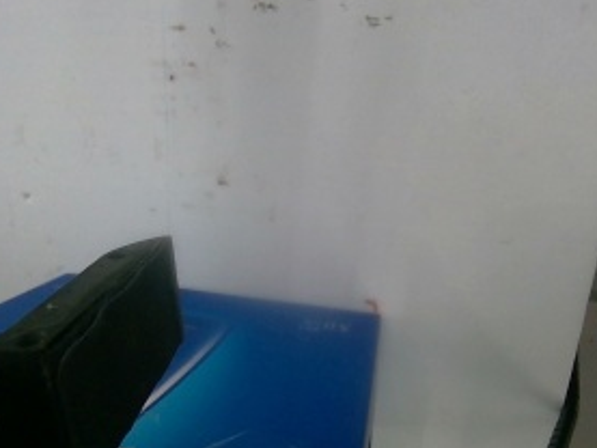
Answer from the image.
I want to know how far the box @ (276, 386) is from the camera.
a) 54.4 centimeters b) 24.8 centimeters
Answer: b
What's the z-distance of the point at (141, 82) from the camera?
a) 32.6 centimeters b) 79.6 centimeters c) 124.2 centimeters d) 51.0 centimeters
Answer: a
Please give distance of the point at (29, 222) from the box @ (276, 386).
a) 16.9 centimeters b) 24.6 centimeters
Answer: b
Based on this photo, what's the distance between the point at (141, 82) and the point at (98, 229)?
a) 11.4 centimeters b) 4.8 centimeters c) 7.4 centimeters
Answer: a
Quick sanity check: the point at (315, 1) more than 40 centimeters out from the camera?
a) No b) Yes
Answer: a
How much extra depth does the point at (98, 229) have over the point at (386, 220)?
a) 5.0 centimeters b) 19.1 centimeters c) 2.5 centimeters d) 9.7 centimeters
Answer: a
